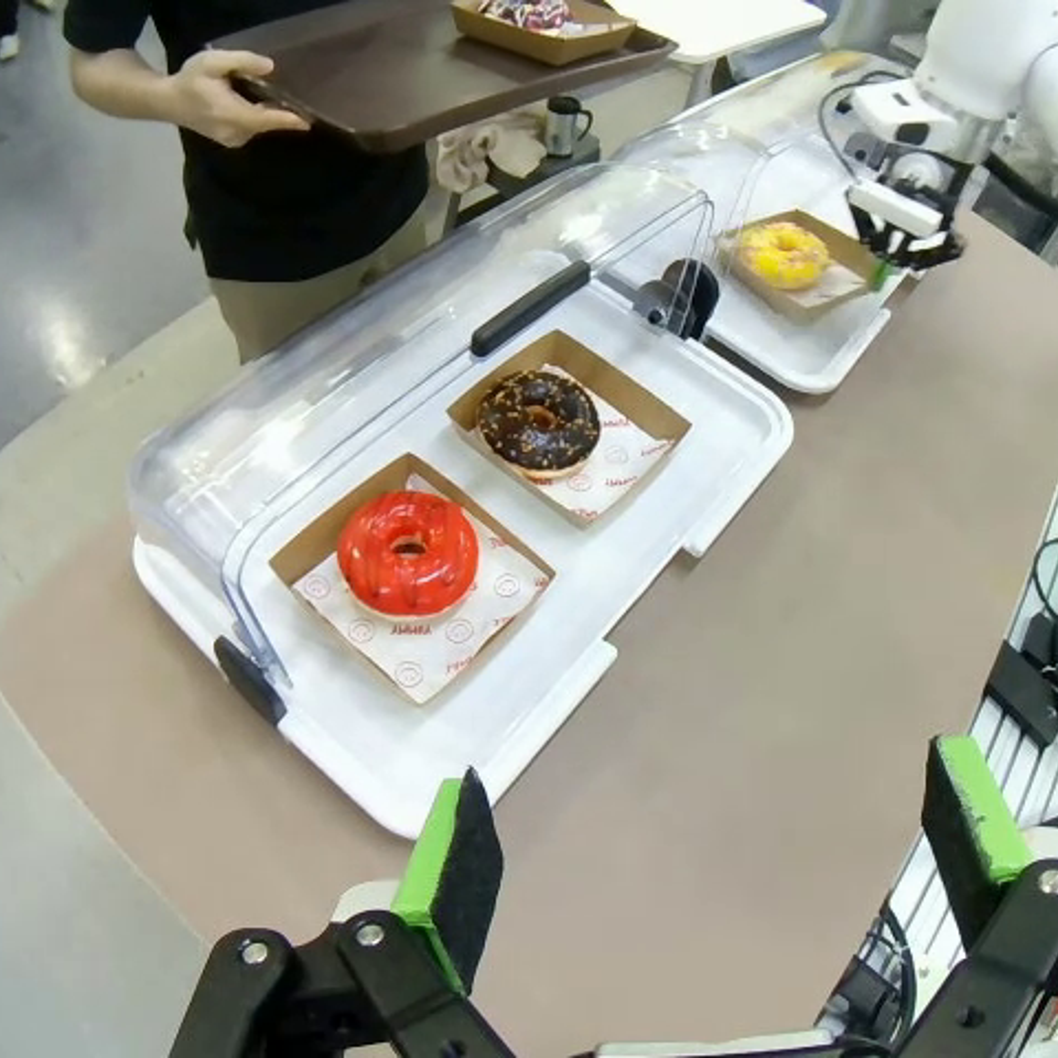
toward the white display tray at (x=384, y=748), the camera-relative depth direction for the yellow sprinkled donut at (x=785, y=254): closer
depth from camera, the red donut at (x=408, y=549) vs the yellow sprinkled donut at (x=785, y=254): closer
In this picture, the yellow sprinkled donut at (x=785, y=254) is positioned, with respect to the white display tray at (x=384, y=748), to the right.
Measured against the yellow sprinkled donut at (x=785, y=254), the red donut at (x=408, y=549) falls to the left in the image.
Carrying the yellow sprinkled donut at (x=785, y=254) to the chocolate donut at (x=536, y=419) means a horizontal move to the left in the frame.
